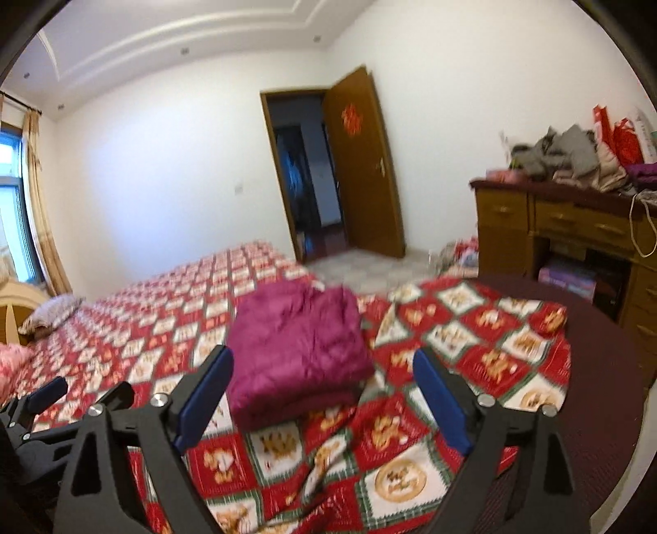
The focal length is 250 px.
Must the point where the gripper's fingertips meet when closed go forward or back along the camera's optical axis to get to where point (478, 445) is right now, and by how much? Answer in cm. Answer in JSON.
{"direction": "back", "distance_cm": 7.6}

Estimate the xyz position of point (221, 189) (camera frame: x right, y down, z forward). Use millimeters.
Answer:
(-987, -895, 2230)

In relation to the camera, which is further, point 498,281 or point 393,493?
point 498,281

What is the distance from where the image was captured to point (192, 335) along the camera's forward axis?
635 mm

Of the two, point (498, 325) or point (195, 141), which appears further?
point (195, 141)

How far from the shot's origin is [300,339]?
1.090ft

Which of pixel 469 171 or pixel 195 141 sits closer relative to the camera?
pixel 469 171

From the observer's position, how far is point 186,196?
209.8cm

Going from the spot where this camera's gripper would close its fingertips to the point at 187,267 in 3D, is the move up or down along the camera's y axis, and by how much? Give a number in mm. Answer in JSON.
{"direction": "up", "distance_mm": 124}

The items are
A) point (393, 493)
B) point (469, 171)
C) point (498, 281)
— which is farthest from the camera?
point (469, 171)

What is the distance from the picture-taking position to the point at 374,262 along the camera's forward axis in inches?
98.18

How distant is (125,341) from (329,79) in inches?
121.18

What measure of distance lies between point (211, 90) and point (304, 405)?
2.81m

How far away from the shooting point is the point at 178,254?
2208mm

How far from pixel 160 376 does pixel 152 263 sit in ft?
6.96

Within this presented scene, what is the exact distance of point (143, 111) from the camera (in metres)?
1.61

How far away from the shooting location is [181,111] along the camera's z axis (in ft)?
5.87

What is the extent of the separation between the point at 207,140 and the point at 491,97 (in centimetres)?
244.7

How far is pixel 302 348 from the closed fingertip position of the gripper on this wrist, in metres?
0.19

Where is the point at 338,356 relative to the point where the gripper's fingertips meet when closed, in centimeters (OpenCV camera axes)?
(1.9, 5.6, 16.9)

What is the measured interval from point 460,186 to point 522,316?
1.73m

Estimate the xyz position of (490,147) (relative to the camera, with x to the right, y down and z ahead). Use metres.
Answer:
(1.173, -0.930, 1.295)

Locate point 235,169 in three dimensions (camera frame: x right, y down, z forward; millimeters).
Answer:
(-853, -1105, 2226)

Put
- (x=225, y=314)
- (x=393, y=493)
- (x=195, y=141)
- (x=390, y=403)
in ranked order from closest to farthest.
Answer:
(x=393, y=493) < (x=390, y=403) < (x=225, y=314) < (x=195, y=141)

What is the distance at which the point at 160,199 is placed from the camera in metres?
1.98

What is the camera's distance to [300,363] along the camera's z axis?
29.0cm

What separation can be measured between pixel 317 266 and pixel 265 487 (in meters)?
2.52
